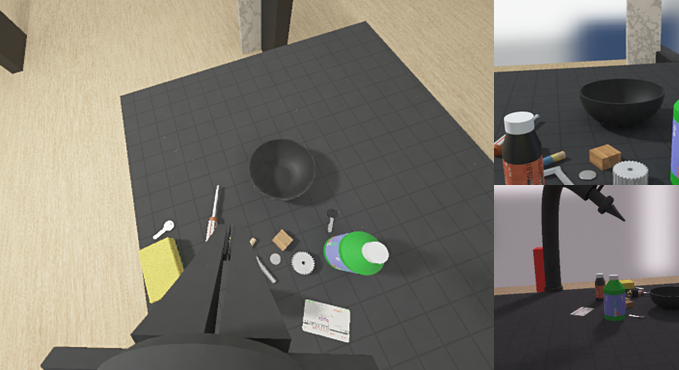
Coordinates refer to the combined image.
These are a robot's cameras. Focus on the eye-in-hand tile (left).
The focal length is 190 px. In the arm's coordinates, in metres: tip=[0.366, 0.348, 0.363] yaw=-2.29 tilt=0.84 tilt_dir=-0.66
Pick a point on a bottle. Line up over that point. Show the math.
Bottle: pixel (355, 253)
Going straight down, the gripper lands at: (250, 244)
Error right in the picture ≈ 0.173 m
Error up in the picture ≈ -0.014 m
Picture right, in the arm's axes = (cos(yaw), sin(yaw)) = (cos(-2.29), sin(-2.29)) = (-0.659, -0.752)
Picture up, in the arm's axes = (-sin(yaw), cos(yaw)) = (0.752, -0.659)
Move = error right · picture right + error up · picture up = 0.173 · (-0.659, -0.752) + (-0.014) · (0.752, -0.659) = (-0.125, -0.121) m
Goal = tip + move = (0.366, 0.348) + (-0.125, -0.121) = (0.241, 0.227) m
Length of the move = √((-0.125)² + (-0.121)²) = 0.174 m
Lined up before moving (within 0.02 m)? 0.174 ≥ 0.02, so no
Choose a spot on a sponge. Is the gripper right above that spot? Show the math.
Sponge: pixel (160, 267)
Going straight down, the gripper lands at: (250, 244)
Error right in the picture ≈ -0.183 m
Error up in the picture ≈ -0.049 m
Picture right, in the arm's axes = (cos(yaw), sin(yaw)) = (cos(-2.29), sin(-2.29)) = (-0.659, -0.752)
Picture up, in the arm's axes = (-sin(yaw), cos(yaw)) = (0.752, -0.659)
Move = error right · picture right + error up · picture up = -0.183 · (-0.659, -0.752) + (-0.049) · (0.752, -0.659) = (0.084, 0.170) m
Goal = tip + move = (0.366, 0.348) + (0.084, 0.170) = (0.450, 0.518) m
Length of the move = √(0.084² + 0.170²) = 0.190 m
Lined up (within 0.02 m)? 0.190 ≥ 0.02, so no
